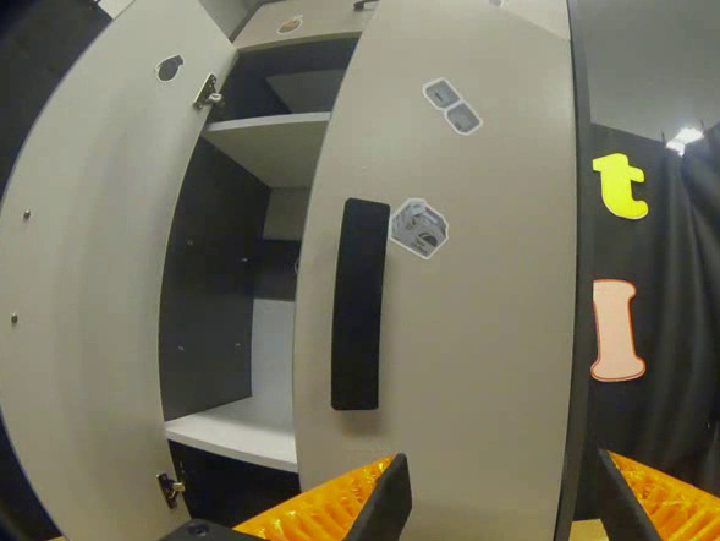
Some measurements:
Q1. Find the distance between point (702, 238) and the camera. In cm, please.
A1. 86.9 cm

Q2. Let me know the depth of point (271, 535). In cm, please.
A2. 8.7 cm

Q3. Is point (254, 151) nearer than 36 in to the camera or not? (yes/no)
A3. yes

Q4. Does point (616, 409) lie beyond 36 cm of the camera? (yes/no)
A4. yes

